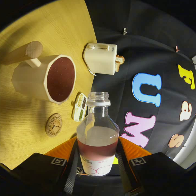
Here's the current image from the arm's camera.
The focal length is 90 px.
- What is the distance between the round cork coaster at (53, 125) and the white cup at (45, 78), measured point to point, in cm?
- 22.2 cm
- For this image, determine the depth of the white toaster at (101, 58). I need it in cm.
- 38.7 cm
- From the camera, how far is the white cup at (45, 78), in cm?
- 7.8 cm
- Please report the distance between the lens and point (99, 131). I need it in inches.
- 3.9 in
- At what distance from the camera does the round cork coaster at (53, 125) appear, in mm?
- 244 mm
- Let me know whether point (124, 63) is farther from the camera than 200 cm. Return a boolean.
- false
